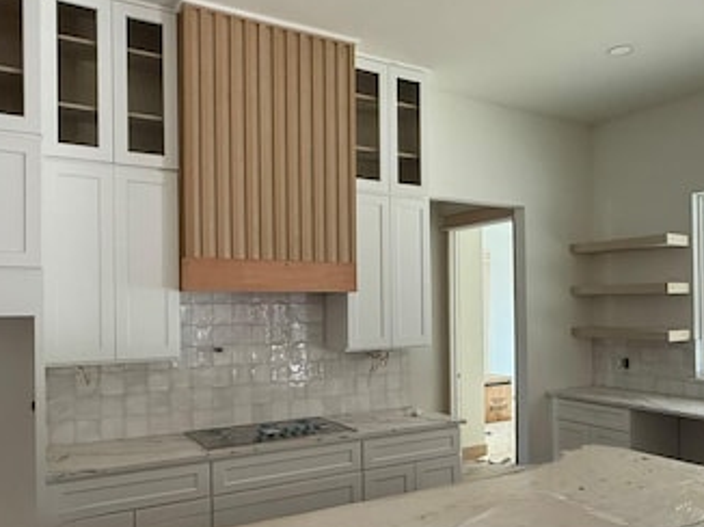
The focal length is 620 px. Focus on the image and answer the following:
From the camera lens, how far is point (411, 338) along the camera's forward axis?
144 inches

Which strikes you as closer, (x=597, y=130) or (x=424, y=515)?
(x=424, y=515)

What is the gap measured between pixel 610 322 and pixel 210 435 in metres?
3.14

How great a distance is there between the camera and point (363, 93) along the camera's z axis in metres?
3.62

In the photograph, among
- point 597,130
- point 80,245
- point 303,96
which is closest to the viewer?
point 80,245

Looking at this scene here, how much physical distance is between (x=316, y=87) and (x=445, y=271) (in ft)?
7.43

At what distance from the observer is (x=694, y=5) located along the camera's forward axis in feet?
9.79

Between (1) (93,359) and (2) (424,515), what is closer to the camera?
(2) (424,515)

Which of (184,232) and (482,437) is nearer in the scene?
(184,232)

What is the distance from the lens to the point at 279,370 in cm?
351

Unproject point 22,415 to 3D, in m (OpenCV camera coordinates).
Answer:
(-1.46, 0.68, 2.74)

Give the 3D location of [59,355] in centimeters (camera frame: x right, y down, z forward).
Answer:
(-125, 40, 265)

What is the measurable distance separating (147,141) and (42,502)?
1.61 m

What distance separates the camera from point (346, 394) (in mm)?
3724

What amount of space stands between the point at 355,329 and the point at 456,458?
935 mm

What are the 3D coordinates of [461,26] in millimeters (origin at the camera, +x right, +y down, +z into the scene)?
(553, -1195, 3201)

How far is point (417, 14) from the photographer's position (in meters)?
3.07

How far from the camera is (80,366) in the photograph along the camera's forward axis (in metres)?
2.85

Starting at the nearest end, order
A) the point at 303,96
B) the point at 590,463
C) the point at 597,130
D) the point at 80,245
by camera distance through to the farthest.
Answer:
1. the point at 590,463
2. the point at 80,245
3. the point at 303,96
4. the point at 597,130

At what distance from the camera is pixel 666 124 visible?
440 cm

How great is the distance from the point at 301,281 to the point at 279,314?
417 mm

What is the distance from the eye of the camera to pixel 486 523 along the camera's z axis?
1.68 meters

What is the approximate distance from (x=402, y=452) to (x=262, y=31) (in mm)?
2288
